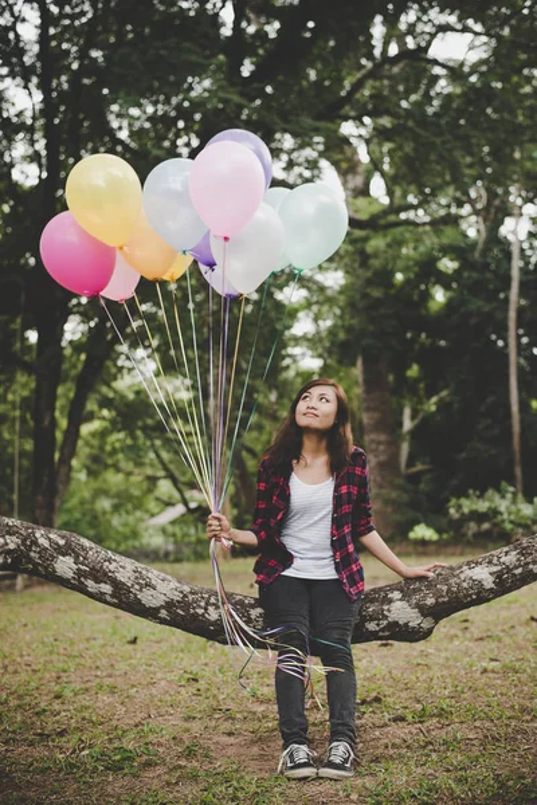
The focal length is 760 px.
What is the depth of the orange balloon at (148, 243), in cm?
374.2
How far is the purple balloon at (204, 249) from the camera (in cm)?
380.5
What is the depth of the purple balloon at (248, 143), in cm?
382.0
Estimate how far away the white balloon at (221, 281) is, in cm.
394.3
